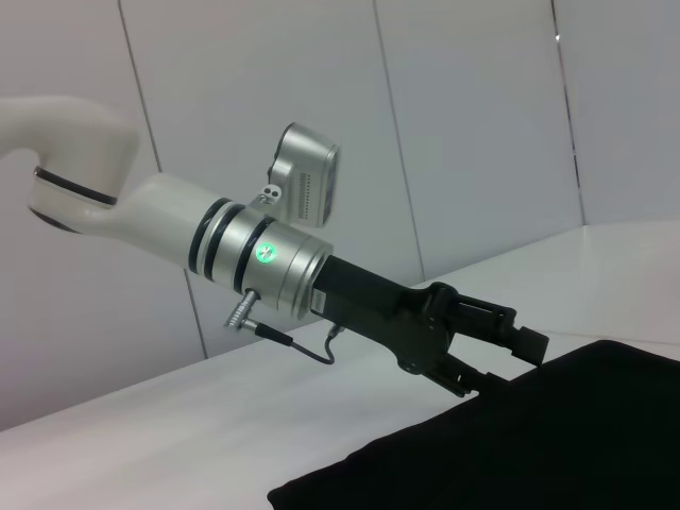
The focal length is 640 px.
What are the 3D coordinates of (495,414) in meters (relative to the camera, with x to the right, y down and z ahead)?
(0.109, 0.116, 0.474)

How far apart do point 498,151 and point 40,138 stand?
0.89 m

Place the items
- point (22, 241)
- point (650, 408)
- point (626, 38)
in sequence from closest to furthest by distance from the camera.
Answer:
point (650, 408) → point (22, 241) → point (626, 38)

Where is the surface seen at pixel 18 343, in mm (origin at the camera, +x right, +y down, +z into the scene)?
(-402, 106, 797)

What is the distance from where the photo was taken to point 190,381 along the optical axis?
0.77 meters

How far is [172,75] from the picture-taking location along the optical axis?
2.916 ft

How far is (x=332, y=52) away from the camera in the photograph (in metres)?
1.01

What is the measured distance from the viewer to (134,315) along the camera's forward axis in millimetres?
862

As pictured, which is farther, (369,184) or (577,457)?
(369,184)

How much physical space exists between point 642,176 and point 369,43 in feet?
1.81

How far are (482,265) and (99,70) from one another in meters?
0.67

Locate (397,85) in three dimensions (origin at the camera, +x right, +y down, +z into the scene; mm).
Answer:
(86, -286, 1073)

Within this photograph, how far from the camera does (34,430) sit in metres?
0.71

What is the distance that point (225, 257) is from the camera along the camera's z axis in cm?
45.9

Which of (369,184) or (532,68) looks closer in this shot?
(369,184)

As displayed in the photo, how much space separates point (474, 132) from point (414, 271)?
10.97 inches

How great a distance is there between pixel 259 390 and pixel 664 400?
15.19 inches

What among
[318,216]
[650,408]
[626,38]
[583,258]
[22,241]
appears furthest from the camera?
[626,38]

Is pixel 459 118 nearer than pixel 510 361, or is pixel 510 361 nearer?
pixel 510 361

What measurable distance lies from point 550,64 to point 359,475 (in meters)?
1.04

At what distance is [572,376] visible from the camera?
0.52m

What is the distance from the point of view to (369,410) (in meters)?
0.55

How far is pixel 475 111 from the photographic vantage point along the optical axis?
1.16 metres
